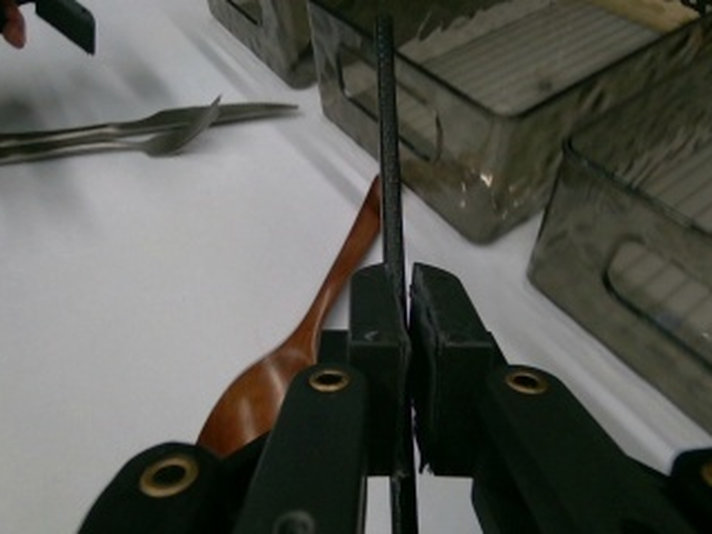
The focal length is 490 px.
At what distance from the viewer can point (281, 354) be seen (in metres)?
0.197

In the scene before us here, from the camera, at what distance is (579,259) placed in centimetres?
18.9

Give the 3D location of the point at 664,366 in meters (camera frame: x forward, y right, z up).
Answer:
(0.179, 0.114, -0.037)

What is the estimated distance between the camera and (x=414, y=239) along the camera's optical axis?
0.807 feet

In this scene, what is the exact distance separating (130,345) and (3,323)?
72 mm

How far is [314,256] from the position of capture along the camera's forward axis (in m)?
0.243

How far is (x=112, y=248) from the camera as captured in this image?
26.0cm

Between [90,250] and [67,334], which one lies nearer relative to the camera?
[67,334]

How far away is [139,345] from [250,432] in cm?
7.9

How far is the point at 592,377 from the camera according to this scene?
0.637ft

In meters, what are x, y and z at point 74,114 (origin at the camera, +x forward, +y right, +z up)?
(0.340, -0.200, 0.109)

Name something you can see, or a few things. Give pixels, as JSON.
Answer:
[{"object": "thin black ribbed chopstick", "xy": [388, 167]}]

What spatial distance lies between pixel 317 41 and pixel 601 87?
150mm

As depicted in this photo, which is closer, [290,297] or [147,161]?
[290,297]

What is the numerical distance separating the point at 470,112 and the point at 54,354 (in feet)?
0.700

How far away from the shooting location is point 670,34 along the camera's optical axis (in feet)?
0.675

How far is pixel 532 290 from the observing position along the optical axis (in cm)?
22.1
